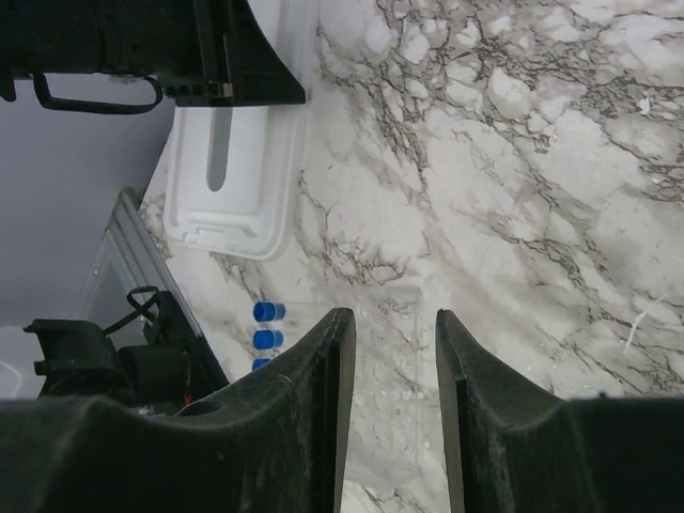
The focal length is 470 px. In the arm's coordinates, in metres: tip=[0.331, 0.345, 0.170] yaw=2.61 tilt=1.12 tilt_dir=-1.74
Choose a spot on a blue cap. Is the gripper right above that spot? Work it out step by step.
Blue cap: at (267, 337)
Where the gripper would land: (556, 318)
Error right in the picture ≈ -0.160 m
Error up in the picture ≈ -0.010 m
Picture right, in the arm's axes = (cos(yaw), sin(yaw)) = (cos(2.61), sin(2.61)) = (-0.862, 0.507)
Picture up, in the arm's axes = (-sin(yaw), cos(yaw)) = (-0.507, -0.862)
Move = error right * picture right + error up * picture up = -0.160 * (-0.862, 0.507) + (-0.010) * (-0.507, -0.862) = (0.143, -0.072) m
Target = tip + move = (0.331, 0.345) + (0.143, -0.072) = (0.474, 0.273) m
Length of the move = sqrt(0.143^2 + (-0.072)^2) = 0.160 m
Lined up (within 0.02 m)? 0.160 >= 0.02, so no
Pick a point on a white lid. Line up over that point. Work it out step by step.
White lid: at (233, 149)
Where the gripper would land: (556, 318)
Error right in the picture ≈ -0.306 m
Error up in the picture ≈ 0.168 m
Picture right, in the arm's axes = (cos(yaw), sin(yaw)) = (cos(2.61), sin(2.61)) = (-0.862, 0.507)
Picture up, in the arm's axes = (-sin(yaw), cos(yaw)) = (-0.507, -0.862)
Move = error right * picture right + error up * picture up = -0.306 * (-0.862, 0.507) + 0.168 * (-0.507, -0.862) = (0.179, -0.300) m
Target = tip + move = (0.331, 0.345) + (0.179, -0.300) = (0.510, 0.045) m
Length of the move = sqrt(0.179^2 + (-0.300)^2) = 0.349 m
Lined up to begin with (within 0.02 m)? 0.349 >= 0.02, so no
